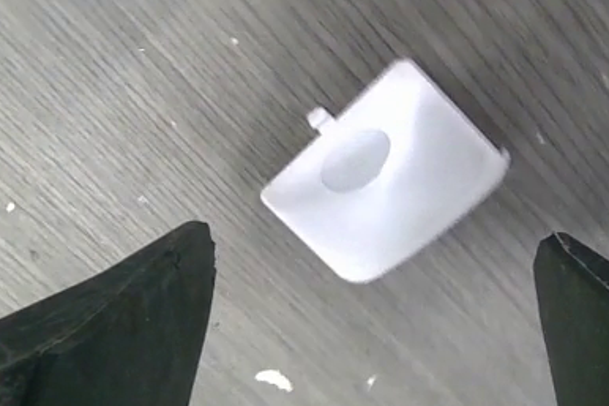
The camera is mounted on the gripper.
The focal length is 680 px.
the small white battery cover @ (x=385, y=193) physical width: 5 cm
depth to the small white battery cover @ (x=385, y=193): 16 cm
